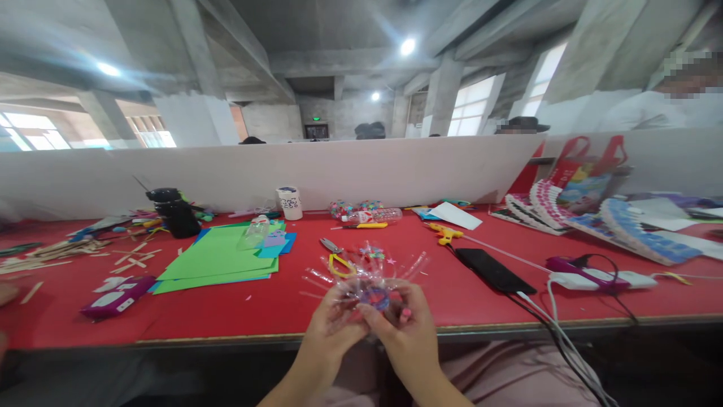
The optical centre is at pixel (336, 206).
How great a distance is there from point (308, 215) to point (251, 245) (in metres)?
0.313

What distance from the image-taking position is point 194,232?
2.259 ft

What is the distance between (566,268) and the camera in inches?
15.65

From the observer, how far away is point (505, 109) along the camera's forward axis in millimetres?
4379

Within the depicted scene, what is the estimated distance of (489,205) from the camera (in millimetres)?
862

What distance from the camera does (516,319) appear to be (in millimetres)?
320

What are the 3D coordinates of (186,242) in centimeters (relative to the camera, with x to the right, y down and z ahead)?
(-53.4, 16.9, 63.9)

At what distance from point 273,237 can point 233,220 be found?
0.310 meters

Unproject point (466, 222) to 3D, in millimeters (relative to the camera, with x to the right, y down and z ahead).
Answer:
(485, 80, 663)

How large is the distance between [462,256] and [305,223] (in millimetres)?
543

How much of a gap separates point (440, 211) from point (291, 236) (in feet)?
1.980

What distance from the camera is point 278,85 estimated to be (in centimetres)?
479.8

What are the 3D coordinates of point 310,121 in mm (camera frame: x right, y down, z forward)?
(-1133, -4972, 7956)

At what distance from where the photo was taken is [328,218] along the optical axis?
78.8 cm

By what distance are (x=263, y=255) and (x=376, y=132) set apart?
117.8 centimetres

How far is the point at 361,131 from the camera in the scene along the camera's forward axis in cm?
120.2

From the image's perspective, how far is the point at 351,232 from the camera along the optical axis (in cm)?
65.3
